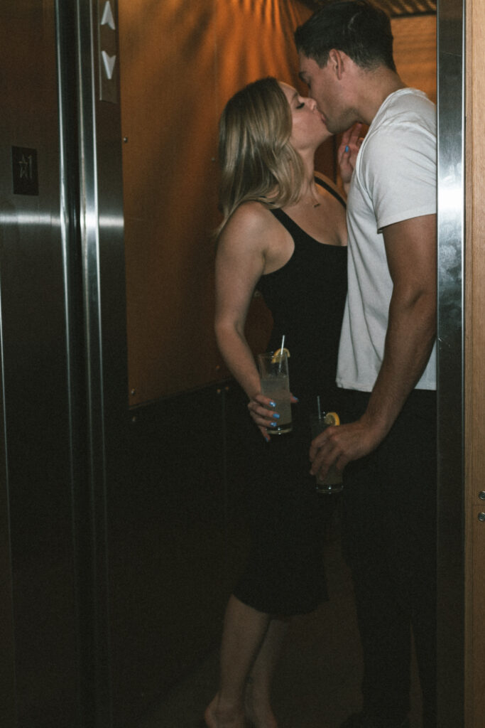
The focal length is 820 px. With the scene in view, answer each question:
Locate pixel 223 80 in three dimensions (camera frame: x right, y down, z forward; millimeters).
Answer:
(-59, -869, 2518)

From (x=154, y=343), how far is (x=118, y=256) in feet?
0.94

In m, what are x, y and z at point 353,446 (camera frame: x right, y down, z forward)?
(0.21, 0.16, 1.56)

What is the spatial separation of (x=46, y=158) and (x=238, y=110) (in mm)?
610

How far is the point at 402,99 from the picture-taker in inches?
61.8

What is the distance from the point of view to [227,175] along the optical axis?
2.14 meters

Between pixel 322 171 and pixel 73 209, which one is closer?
pixel 73 209

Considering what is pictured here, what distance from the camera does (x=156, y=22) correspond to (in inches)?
82.4

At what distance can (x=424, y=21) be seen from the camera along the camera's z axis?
155 inches

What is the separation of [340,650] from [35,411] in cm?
135

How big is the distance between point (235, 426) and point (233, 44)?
47.9 inches

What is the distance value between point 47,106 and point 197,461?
1087 mm

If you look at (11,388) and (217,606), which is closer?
(11,388)

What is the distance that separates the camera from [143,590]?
2109mm

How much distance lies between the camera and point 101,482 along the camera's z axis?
1938 mm

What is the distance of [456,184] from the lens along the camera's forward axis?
1.29 meters

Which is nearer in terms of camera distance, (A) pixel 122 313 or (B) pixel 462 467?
(B) pixel 462 467

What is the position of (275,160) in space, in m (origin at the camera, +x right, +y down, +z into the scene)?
(0.08, -0.52, 2.08)

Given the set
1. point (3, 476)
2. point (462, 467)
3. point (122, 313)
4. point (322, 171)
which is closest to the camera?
point (462, 467)

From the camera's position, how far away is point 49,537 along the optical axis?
1795mm

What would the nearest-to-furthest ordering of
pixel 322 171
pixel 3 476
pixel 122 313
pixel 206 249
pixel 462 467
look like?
pixel 462 467 < pixel 3 476 < pixel 122 313 < pixel 206 249 < pixel 322 171

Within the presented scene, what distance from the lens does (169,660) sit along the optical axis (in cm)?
228

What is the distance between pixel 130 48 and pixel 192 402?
95 cm
